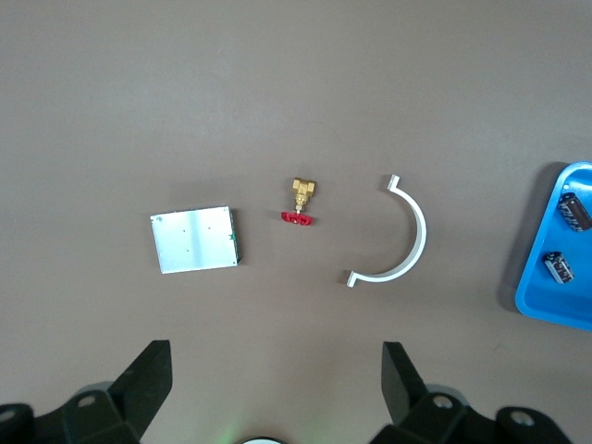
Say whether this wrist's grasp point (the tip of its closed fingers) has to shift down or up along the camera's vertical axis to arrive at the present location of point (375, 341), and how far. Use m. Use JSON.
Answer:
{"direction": "down", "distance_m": 0.147}

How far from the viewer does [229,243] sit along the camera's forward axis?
58.1 centimetres

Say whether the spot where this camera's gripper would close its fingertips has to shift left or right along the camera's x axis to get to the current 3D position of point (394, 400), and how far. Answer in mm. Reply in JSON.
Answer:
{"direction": "right", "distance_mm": 46}

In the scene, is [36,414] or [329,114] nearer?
[329,114]

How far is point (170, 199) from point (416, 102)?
43.4 cm

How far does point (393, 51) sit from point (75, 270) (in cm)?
65.4

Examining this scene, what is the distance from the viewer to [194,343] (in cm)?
65.4

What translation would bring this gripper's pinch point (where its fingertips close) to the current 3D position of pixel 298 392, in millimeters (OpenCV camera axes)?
(9, 249, 503)

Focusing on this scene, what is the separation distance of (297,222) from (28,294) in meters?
0.511

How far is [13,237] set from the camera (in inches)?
24.61

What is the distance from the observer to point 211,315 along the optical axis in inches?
25.34

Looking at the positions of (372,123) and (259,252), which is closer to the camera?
(372,123)

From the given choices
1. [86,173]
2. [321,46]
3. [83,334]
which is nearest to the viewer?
[321,46]

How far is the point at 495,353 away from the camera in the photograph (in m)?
0.642

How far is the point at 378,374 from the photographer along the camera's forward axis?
656mm

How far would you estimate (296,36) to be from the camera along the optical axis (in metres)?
0.555

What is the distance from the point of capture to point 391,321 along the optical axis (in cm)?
63.7

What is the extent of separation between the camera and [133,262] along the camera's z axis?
0.629m

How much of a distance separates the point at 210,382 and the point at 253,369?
0.087 m

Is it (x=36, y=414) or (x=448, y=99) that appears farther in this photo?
(x=36, y=414)

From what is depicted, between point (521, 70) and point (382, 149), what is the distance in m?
0.244

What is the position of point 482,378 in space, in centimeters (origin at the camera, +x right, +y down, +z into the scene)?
(33.7, 28.1, 65.2)

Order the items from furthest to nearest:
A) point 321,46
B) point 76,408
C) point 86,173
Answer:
point 86,173 → point 321,46 → point 76,408

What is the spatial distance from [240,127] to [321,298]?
0.322 meters

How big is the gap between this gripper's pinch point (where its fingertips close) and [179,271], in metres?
0.468

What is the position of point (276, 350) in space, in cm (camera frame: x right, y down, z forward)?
(-4.2, 22.6, 65.3)

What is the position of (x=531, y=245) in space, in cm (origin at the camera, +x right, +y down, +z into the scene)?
(39.6, 3.3, 60.5)
